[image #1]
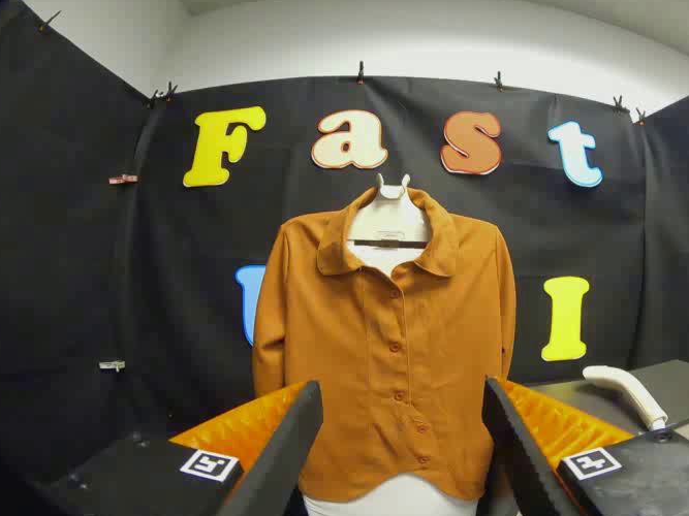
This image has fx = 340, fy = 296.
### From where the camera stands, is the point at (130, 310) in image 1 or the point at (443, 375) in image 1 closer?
The point at (443, 375) in image 1.

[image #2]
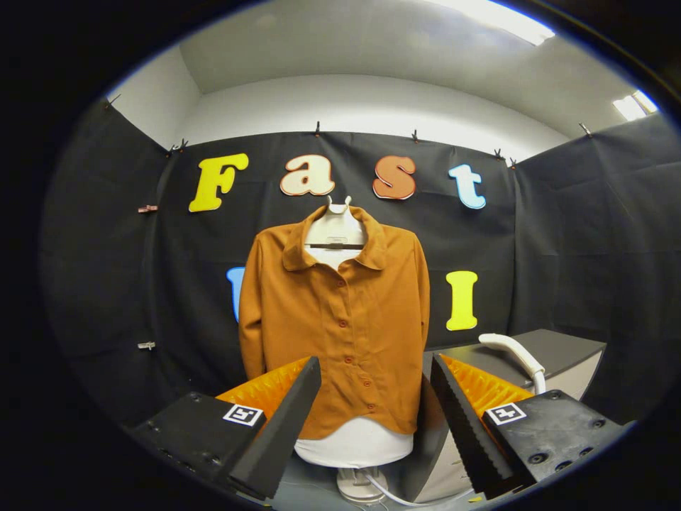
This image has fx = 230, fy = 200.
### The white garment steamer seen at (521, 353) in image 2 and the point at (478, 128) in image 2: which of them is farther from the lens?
The point at (478, 128) in image 2.

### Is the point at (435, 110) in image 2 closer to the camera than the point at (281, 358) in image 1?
No.

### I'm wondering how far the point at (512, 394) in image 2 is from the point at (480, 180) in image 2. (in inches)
50.3 in.

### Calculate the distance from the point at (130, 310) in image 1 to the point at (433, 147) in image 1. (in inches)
47.1 in.

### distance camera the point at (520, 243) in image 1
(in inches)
36.8 in.

